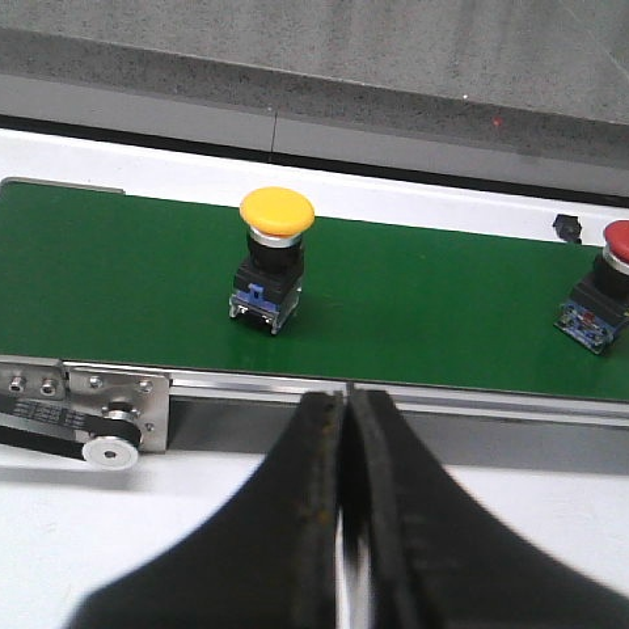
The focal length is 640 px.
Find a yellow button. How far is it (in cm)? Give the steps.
Location: (274, 210)
Edge pixels: (240, 212), (313, 212)
Size in the image = 313 − 240 = 73 px
True size ≈ 3.8 cm
Depth = focal length × true size ÷ size in the image = 640 × 3.8 ÷ 73 = 33.3 cm
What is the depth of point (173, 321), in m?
0.357
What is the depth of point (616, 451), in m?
0.435
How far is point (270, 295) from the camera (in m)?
0.343
